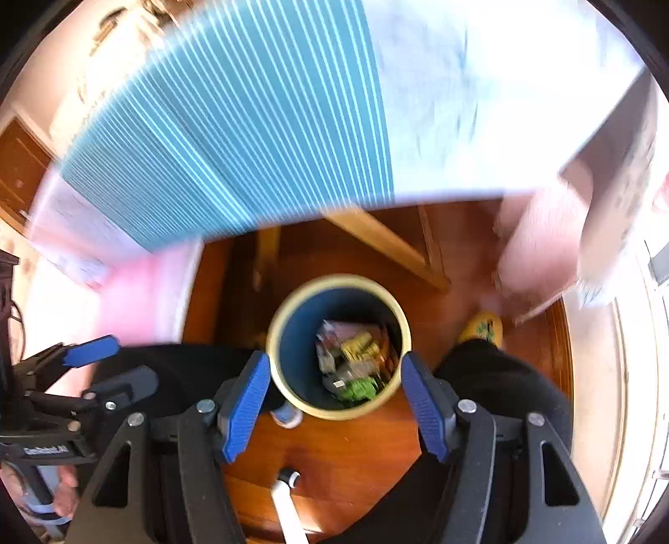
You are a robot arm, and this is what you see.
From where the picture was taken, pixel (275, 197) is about 15 centimeters away.
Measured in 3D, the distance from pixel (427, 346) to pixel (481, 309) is 17 centimeters.
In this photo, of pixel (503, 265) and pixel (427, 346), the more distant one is pixel (427, 346).
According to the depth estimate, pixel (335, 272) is 74 centimeters from the camera.
